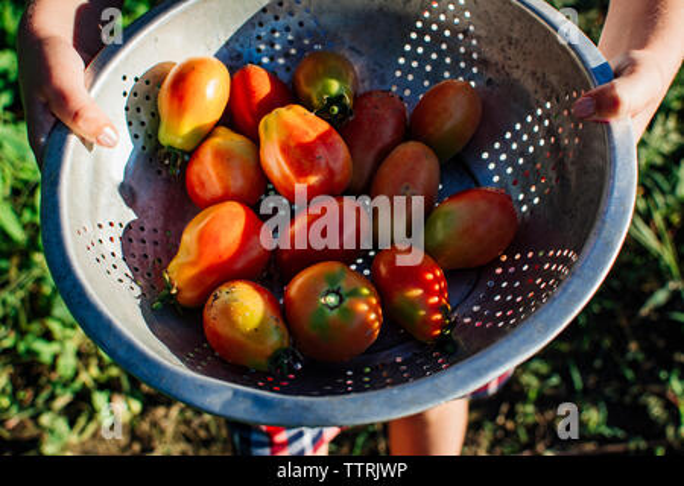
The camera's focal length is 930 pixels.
Please determine how far apart the point at (x=218, y=31) and the tomato @ (x=218, y=252) are. Report lengths in m. No need to be exact.

About 0.16 meters.

Compute the depth of the tomato @ (x=218, y=252) in camera coordinates. Report lengths in m. No need to be exact.

Roughly 0.54 meters.

Please tell me the depth of the point at (x=218, y=31) as seen from the camera. Report lengths in m. No need to be exact.

About 0.61 meters from the camera.

Estimate how far the point at (x=549, y=190) lies from the point at (x=397, y=63) in the physical scene. Report lengths in m. No need to be exact.

My estimate is 0.15 meters.

Estimate the camera's range to the point at (x=473, y=196). Report lengths in m. No need to be exact.

It's 0.56 meters away.

From the camera, how far is the point at (x=397, y=63)? Report lengths in m. No need to be exact.

I'd say 0.64 meters.

What's the z-distance of the point at (x=549, y=190) from the camera? Report lengths in m. No need to be exact.

Its depth is about 0.58 meters.

